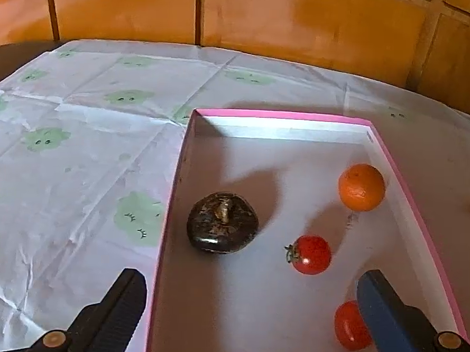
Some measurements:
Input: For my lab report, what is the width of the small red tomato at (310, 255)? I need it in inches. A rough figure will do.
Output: 1 inch
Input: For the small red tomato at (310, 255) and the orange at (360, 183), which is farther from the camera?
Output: It's the orange.
